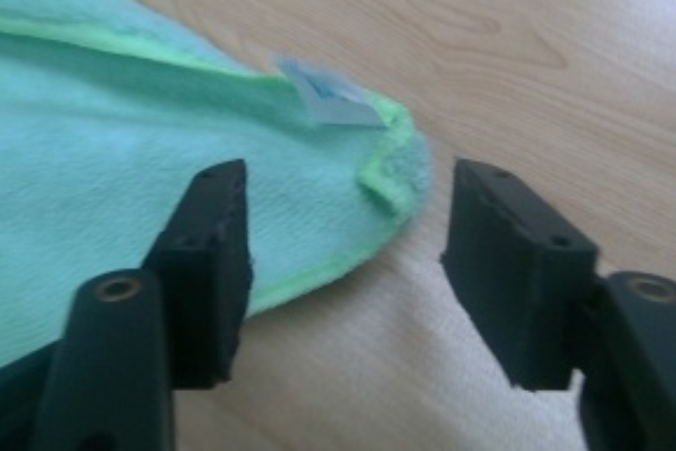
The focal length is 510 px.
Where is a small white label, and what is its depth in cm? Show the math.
Pixel: (335, 99)
Opposite edges: (286, 76), (385, 125)
Span in the image = sqrt((385 - 286)^2 + (125 - 76)^2) = 110 px
True span ≈ 3.6 cm
Distance = focal length * true span / span in the image = 510 * 3.6 / 110 = 16.7 cm
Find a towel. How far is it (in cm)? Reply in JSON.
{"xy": [26, 106], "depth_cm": 17.4}
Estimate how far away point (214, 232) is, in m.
0.076
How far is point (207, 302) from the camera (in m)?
0.073
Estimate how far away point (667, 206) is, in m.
0.149
